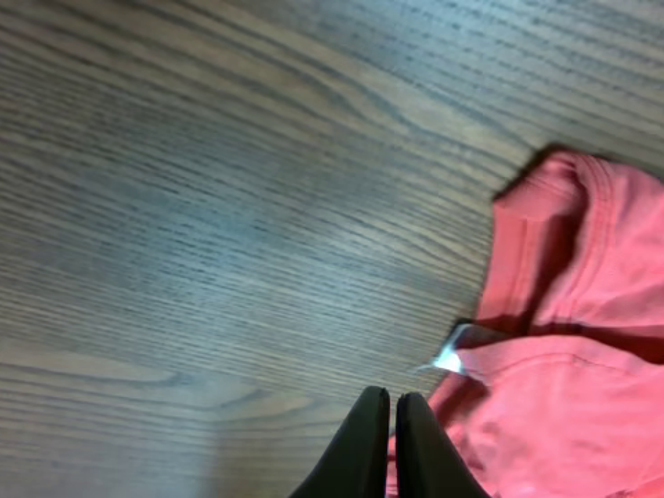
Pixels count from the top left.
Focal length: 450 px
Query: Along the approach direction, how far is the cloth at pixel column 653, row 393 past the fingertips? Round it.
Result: The cloth at pixel column 653, row 393: 13 centimeters.
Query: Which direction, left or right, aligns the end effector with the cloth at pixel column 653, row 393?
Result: Hmm, right.
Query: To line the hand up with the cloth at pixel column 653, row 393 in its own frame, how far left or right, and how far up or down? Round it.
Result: Shift 15 centimeters right and 12 centimeters down.
